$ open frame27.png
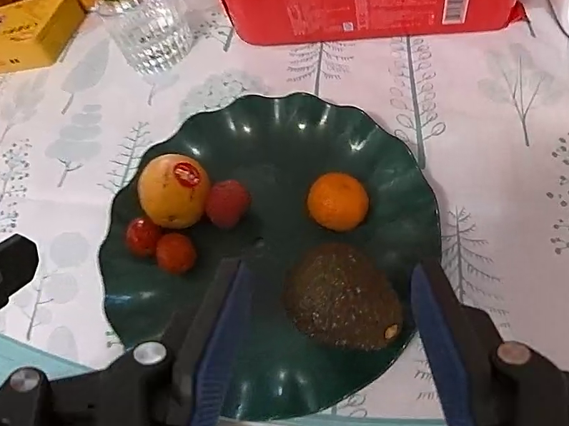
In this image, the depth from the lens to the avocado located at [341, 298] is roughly 0.22 meters.
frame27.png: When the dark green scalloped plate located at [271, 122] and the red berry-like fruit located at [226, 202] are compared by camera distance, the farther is the dark green scalloped plate.
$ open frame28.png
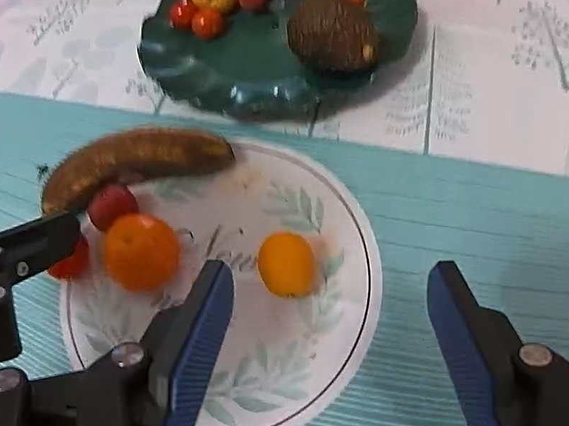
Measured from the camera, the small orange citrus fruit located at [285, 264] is 0.22 meters away.
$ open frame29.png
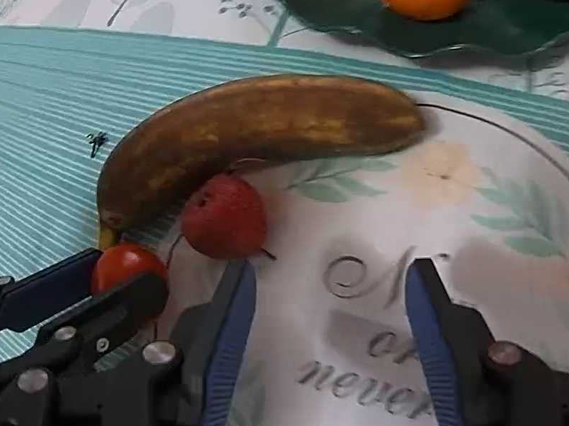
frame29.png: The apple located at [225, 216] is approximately 0.03 meters in width.
